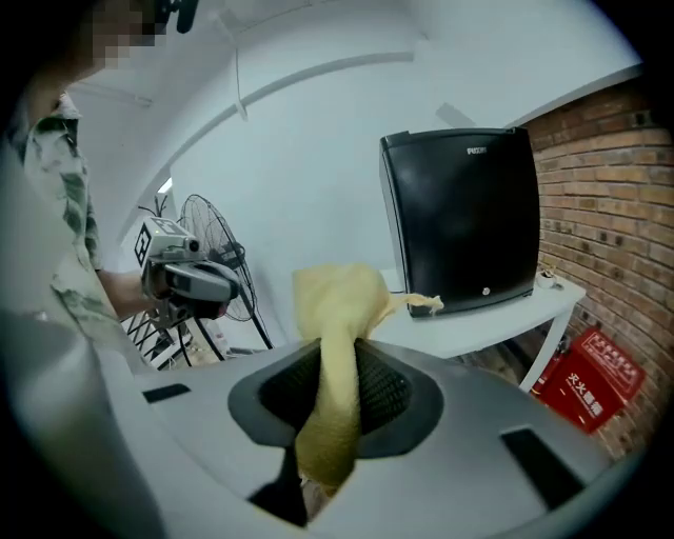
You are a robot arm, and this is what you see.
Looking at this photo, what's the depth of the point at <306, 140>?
around 82.7 centimeters
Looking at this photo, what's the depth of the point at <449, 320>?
around 37.7 centimeters
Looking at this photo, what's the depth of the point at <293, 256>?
around 105.1 centimeters
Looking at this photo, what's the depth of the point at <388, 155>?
around 29.4 centimeters
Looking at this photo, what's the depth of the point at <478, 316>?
around 34.5 centimeters
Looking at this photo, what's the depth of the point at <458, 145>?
around 24.2 centimeters
